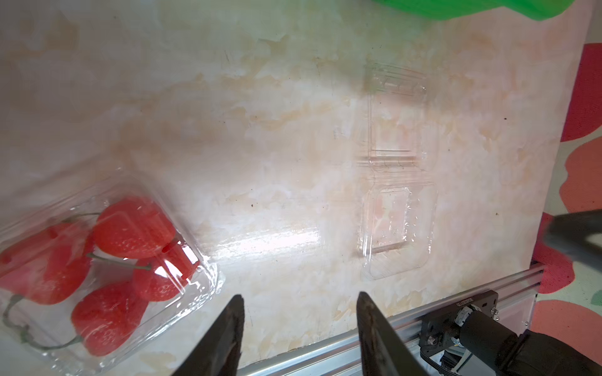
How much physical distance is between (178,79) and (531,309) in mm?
812

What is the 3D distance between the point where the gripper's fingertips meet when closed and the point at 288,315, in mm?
159

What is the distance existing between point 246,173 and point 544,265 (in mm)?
719

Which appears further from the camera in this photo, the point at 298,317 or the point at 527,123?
the point at 527,123

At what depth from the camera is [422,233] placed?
11.71 inches

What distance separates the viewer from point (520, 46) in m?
0.32

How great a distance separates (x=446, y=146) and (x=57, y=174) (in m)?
0.39

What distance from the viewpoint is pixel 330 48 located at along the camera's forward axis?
200 millimetres

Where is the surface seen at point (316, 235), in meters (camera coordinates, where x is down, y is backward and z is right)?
(0.052, -0.228, 0.021)

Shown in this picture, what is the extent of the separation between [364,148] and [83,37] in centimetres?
23.8

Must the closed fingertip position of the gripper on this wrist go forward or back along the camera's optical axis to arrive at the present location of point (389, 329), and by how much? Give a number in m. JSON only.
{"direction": "back", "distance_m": 0.024}

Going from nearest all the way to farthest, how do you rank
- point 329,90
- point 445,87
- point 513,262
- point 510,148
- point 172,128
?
point 172,128, point 329,90, point 445,87, point 510,148, point 513,262

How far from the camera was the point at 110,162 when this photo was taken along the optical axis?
149mm

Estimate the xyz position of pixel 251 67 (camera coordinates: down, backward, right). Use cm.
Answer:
(-9.1, -17.5, -3.8)

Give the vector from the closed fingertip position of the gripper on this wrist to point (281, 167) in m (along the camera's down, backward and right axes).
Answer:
(-0.066, -0.104, -0.016)

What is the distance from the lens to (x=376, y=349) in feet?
0.24

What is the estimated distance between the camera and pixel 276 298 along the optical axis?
220 millimetres

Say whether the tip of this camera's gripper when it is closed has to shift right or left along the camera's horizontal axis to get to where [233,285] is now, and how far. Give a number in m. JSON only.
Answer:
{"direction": "left", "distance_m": 0.061}

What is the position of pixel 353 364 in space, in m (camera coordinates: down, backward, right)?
(0.229, -0.286, 0.076)

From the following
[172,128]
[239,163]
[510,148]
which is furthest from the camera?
[510,148]

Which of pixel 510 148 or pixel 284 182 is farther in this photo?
pixel 510 148

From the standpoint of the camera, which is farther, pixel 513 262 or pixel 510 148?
pixel 513 262

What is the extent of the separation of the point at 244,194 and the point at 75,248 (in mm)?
110

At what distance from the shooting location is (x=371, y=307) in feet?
0.27

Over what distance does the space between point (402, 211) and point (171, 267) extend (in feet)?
0.84

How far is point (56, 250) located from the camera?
12.0cm

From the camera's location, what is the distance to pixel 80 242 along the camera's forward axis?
13.0 centimetres
